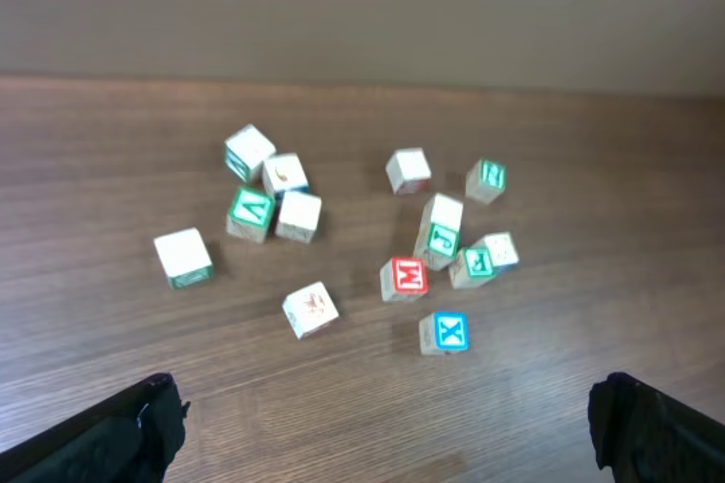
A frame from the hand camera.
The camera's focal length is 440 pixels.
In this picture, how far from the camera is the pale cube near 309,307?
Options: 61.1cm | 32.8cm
32.8cm

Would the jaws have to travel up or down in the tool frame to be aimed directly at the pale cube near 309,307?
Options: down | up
down

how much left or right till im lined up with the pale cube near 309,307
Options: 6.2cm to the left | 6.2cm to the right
6.2cm to the left

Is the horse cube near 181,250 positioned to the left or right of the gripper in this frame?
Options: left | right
left

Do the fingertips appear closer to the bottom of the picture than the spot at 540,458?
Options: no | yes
no

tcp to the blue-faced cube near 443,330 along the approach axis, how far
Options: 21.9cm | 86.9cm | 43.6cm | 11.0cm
21.9cm

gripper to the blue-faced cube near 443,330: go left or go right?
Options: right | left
right

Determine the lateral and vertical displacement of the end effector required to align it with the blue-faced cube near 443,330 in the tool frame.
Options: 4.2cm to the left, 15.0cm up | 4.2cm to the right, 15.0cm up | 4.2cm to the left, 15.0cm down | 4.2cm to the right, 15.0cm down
4.2cm to the right, 15.0cm down

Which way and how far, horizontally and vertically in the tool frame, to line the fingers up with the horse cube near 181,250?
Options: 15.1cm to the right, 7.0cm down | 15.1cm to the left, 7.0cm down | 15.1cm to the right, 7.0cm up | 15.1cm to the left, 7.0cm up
15.1cm to the left, 7.0cm down

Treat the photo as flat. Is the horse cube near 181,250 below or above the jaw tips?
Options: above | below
above

